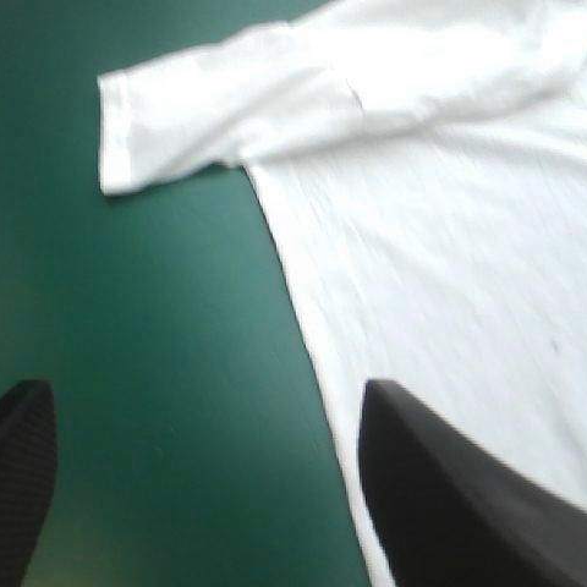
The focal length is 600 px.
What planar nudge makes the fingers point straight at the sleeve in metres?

Right: 0.107 metres, up: 0.050 metres.

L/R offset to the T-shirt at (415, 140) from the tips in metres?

Right: 0.136 metres.

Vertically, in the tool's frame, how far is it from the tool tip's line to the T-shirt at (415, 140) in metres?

Up: 0.008 metres.

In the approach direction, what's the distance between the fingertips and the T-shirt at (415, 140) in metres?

0.293 metres.

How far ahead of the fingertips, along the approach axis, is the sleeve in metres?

0.336 metres.

